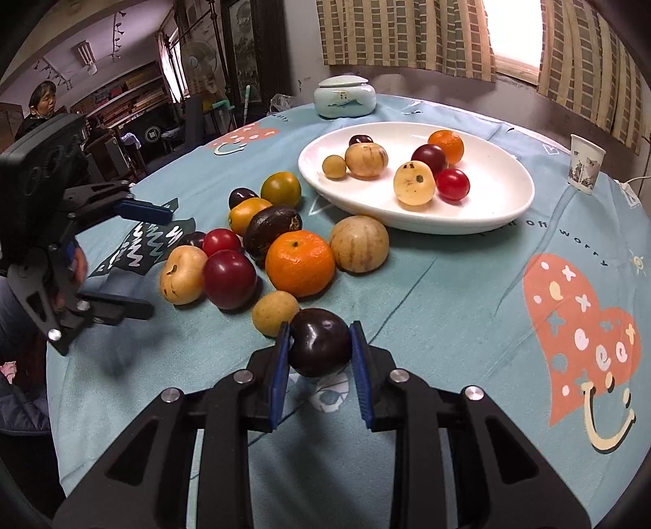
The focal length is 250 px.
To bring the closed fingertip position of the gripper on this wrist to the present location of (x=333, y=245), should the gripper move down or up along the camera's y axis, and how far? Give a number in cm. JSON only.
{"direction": "up", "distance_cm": 5.0}

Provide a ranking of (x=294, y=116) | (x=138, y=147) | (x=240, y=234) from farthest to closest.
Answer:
(x=138, y=147) > (x=294, y=116) > (x=240, y=234)

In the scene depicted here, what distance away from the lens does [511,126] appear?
37.4 cm

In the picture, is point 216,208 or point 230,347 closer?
point 230,347

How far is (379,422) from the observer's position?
6.5cm

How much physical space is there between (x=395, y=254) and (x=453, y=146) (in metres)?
0.169

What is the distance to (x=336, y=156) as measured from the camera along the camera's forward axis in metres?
0.244

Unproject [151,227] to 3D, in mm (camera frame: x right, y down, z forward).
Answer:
(-209, -47, 251)

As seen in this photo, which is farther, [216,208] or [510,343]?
[216,208]

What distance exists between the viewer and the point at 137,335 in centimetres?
15.2

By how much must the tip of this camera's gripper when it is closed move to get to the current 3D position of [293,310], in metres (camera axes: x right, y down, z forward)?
(-0.018, -0.011, 0.009)

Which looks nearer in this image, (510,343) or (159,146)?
(510,343)

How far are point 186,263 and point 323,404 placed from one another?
12.9cm

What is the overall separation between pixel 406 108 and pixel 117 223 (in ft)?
2.052

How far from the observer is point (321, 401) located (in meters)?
0.117

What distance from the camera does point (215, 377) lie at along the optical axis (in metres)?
0.129

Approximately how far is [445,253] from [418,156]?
10.8 centimetres

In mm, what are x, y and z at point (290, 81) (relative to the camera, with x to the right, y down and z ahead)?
(-220, -1265, 1362)

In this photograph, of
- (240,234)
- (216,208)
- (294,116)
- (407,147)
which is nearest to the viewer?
(240,234)

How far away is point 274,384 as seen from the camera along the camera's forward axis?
7.7 cm

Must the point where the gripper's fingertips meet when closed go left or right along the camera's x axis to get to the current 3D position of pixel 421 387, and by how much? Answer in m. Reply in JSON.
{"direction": "right", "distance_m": 0.031}

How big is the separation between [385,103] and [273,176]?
0.478m

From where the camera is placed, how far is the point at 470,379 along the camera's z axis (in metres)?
0.109

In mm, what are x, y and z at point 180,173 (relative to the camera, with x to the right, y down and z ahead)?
(-249, -162, 365)

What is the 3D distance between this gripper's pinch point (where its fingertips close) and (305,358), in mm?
29

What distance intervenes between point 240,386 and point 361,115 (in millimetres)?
536

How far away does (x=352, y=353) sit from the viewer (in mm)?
105
